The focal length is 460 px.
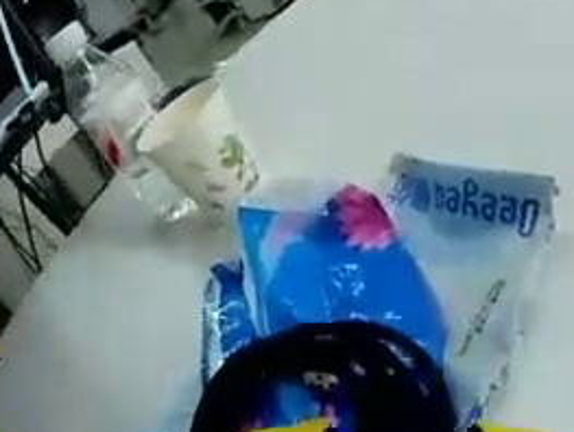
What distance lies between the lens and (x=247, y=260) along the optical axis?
223mm

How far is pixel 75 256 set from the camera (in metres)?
0.460

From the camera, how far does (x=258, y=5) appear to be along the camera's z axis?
3817 millimetres

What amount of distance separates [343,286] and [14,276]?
5.769 feet

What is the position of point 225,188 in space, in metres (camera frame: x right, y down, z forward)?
(-0.041, -0.018, 0.303)

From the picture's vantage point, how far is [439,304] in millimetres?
179

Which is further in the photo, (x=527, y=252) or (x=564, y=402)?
(x=527, y=252)

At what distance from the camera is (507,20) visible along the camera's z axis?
1.108 ft

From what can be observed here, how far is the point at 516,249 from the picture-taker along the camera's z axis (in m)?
0.166

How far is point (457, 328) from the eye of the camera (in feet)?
0.548

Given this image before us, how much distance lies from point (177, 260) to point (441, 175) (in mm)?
206

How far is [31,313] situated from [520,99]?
49.3 cm

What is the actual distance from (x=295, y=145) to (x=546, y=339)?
250mm

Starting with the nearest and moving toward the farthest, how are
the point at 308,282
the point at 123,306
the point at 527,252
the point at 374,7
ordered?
the point at 527,252 → the point at 308,282 → the point at 123,306 → the point at 374,7

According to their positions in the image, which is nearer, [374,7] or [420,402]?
[420,402]

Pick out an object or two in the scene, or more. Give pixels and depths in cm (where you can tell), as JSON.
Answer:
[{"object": "coiled black cable", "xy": [424, 428]}, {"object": "soft blue plastic packet", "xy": [363, 280], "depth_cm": 20.1}]

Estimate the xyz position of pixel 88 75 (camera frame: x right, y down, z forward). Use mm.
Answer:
(-150, -99, 306)

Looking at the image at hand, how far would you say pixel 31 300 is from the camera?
458 millimetres
